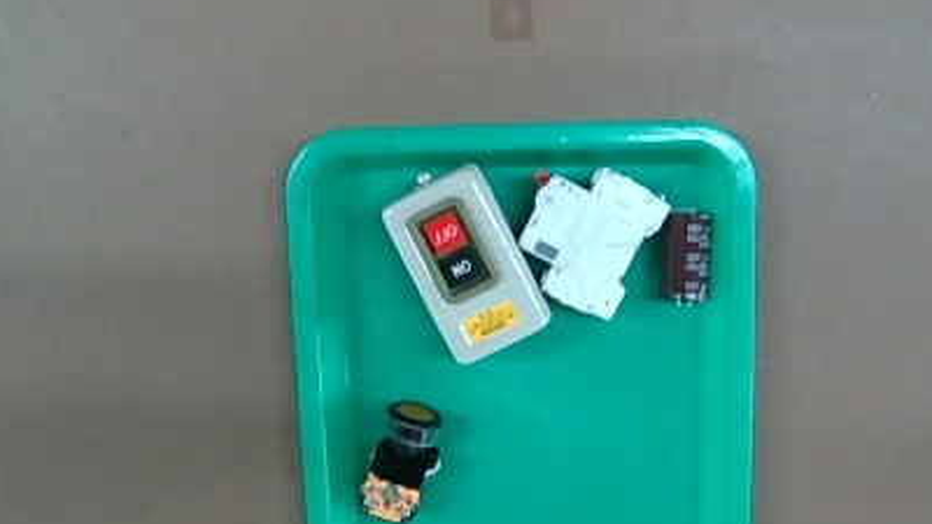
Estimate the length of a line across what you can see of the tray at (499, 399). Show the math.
Real span ≈ 26.4 cm
Edge pixels: (300, 403), (754, 395)
Apparent span = sqrt((754 - 300)^2 + (403 - 395)^2) = 454 px
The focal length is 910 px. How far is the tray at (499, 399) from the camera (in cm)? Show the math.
Depth = focal length * real span / apparent span = 910 * 26.4 / 454 = 52.9 cm
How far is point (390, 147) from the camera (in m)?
0.51
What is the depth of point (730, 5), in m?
0.51
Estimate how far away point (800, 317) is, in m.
0.55
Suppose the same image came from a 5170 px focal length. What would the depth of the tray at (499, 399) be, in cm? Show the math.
Depth = focal length * real span / apparent span = 5170 * 26.4 / 454 = 300.6 cm
